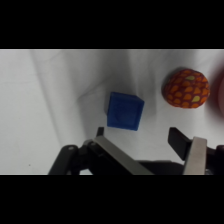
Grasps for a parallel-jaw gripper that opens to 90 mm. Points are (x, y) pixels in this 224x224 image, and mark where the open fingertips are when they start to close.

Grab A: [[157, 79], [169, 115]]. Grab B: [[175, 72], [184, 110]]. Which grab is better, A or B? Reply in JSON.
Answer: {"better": "B", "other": "slips"}

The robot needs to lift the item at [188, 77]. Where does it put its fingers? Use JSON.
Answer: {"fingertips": [[177, 112], [193, 63]]}

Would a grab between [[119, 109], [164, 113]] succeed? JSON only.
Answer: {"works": false, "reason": "finger_hits_object"}

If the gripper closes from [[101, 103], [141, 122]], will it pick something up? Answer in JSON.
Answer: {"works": true}

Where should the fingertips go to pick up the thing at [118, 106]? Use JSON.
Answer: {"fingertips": [[103, 106], [142, 113]]}

